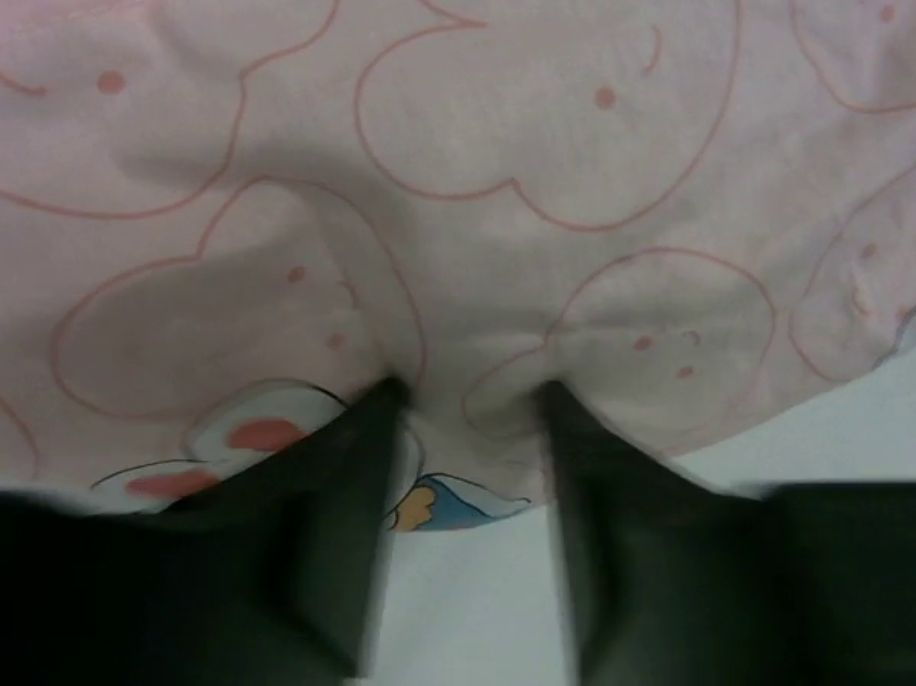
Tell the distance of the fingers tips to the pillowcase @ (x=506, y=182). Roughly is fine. 5 cm.
